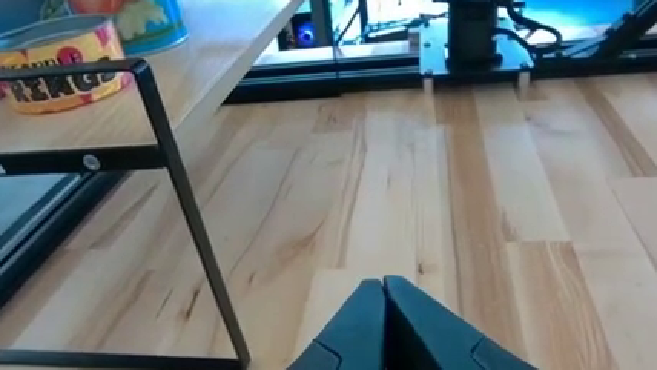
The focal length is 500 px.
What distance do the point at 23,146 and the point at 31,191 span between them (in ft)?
0.927

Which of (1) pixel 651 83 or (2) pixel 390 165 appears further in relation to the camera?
(1) pixel 651 83

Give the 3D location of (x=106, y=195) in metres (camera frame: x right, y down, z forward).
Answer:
(-0.211, 0.011, 0.473)

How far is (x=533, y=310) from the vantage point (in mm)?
289

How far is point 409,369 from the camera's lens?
8.0 centimetres

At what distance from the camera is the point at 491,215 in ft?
1.220

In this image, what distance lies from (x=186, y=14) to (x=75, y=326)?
0.823 ft

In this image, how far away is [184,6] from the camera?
433 millimetres

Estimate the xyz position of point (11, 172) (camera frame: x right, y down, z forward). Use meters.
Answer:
(-0.142, -0.005, 0.223)

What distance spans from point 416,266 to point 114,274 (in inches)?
8.83

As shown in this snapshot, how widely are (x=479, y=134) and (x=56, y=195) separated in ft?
1.302

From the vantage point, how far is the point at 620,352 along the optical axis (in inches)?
10.15

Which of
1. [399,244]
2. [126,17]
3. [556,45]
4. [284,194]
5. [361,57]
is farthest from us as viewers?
[361,57]

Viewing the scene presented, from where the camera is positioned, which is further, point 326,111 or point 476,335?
point 326,111

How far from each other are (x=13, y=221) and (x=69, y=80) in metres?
0.240

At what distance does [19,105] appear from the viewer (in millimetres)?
255

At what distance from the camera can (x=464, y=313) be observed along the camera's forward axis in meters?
0.295

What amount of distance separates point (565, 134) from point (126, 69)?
0.401 m

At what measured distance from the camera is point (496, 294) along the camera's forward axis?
305 mm

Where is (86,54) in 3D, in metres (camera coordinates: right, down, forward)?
(-0.119, -0.064, 0.249)

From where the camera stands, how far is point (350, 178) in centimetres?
44.2

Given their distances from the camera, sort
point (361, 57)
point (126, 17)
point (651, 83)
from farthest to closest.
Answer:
point (361, 57) → point (651, 83) → point (126, 17)

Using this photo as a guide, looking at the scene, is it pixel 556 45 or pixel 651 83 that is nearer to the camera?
pixel 651 83
